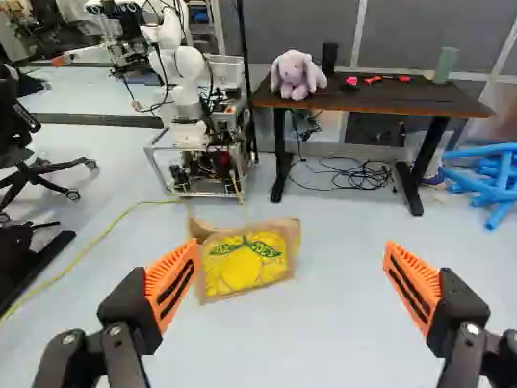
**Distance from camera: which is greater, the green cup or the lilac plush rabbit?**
The green cup, I'd say.

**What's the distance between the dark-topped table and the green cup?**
Best guess: 17.0 inches.

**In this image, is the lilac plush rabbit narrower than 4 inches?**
no

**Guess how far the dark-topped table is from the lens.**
42.5 inches or so.

